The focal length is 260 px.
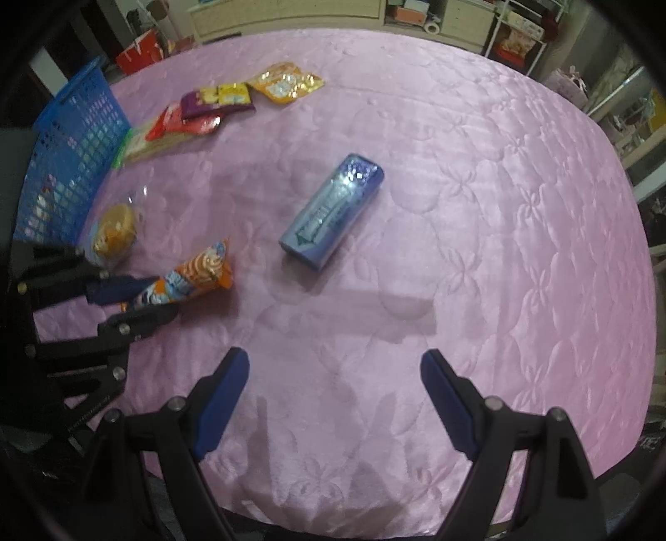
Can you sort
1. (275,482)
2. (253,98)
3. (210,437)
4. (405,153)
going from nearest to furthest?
(210,437), (275,482), (405,153), (253,98)

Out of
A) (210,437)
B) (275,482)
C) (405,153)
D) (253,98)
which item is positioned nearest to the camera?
(210,437)

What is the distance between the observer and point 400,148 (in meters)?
0.182

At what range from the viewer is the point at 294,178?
17.7 cm

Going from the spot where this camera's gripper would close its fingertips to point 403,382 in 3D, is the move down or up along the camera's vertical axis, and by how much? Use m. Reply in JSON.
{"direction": "down", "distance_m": 0.024}

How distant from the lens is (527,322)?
0.482 feet

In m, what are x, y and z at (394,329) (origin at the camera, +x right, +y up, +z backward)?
(0.036, -0.029, -0.151)

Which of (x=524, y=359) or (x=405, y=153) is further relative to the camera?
(x=405, y=153)

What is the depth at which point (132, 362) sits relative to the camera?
0.148m

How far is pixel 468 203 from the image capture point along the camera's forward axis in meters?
0.169

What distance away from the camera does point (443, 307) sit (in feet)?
0.501

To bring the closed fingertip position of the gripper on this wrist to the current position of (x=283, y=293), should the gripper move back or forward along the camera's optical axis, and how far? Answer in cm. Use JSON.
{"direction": "forward", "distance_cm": 2.9}

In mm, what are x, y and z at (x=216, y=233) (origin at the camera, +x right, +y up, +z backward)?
(-86, 35, -169)

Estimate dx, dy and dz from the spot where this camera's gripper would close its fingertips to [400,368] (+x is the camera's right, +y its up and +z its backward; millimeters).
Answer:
(39, -15, -16)

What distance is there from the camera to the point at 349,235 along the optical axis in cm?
16.5

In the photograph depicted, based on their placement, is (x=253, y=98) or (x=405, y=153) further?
(x=253, y=98)

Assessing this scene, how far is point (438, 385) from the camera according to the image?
9.2 cm

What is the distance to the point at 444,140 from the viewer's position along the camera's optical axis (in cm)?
18.4

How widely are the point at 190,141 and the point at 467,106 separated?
28.8cm

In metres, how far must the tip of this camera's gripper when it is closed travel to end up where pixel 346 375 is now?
0.026

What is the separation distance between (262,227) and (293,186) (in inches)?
1.51

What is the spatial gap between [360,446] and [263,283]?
0.121 meters

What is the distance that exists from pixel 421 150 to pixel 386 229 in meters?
0.084

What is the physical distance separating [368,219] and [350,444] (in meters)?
0.147

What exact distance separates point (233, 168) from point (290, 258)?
97mm

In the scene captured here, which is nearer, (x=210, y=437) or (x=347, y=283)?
(x=210, y=437)

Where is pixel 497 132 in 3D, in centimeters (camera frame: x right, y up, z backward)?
(16.7, 15.4, -18.8)
